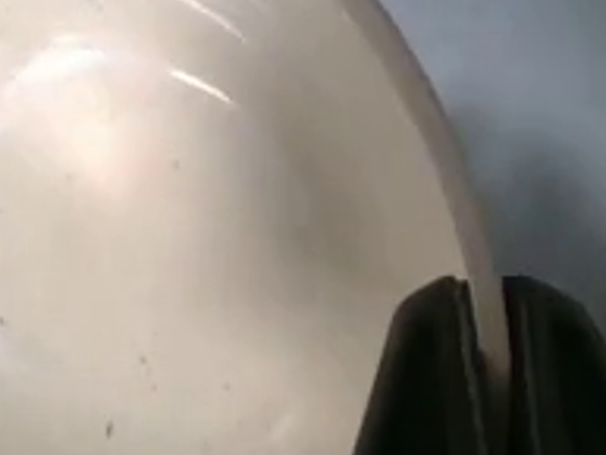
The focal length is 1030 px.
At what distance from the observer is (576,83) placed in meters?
0.66

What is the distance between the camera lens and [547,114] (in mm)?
673

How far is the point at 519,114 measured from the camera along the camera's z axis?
0.68 metres

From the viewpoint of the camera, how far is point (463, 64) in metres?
0.70
